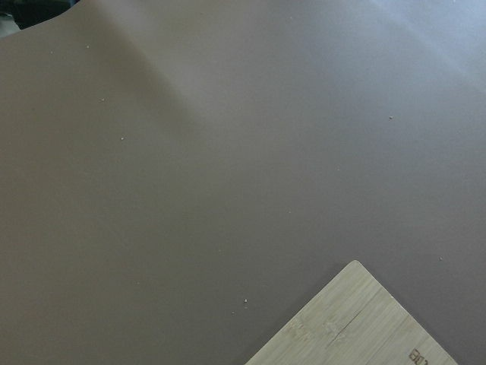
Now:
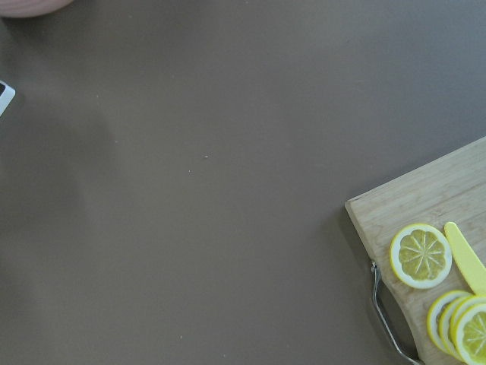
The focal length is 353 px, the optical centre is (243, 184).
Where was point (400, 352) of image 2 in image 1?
out of view
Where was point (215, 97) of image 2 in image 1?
out of view
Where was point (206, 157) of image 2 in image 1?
out of view
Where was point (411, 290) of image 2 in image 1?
out of view
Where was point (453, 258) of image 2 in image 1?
out of view
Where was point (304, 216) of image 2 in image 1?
out of view
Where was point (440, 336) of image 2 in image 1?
out of view
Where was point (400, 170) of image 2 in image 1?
out of view
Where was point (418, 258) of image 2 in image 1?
out of view
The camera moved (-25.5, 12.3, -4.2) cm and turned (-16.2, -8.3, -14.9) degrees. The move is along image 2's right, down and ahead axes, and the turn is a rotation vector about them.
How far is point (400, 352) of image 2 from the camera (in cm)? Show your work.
Same point in image 1: out of view, so can't triangulate
Depth ≈ 32.4 cm
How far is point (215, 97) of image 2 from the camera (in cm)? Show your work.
Same point in image 1: out of view, so can't triangulate
Depth ≈ 35.9 cm
